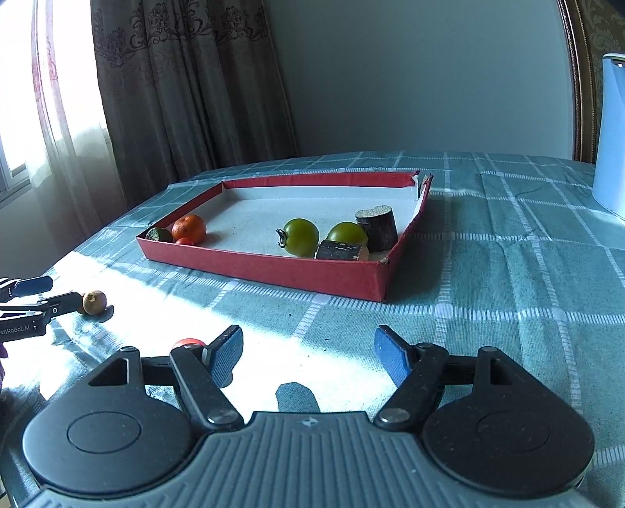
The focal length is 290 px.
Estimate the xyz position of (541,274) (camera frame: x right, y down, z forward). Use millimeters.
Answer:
(185, 12, 178)

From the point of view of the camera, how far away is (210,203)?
1.439 ft

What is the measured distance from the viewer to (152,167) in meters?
0.934

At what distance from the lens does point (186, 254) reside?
0.283 metres

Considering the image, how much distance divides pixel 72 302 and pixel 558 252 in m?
0.490

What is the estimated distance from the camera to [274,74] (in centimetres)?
117.8

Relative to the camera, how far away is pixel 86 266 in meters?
0.382

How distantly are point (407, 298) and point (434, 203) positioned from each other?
172 mm

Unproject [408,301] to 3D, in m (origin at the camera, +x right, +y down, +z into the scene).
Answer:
(0.071, 0.029, 0.198)

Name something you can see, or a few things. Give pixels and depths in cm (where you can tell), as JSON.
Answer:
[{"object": "cherry tomato", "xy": [189, 343]}, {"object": "red tray", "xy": [273, 269], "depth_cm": 23.0}]

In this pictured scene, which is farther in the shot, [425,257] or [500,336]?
[425,257]

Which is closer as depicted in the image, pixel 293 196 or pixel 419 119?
pixel 293 196

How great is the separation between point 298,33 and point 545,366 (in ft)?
4.654

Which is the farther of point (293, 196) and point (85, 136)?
point (85, 136)

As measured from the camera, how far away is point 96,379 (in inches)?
2.48

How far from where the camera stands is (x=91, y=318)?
25.2cm

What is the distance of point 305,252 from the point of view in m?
0.261

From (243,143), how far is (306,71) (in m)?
0.445
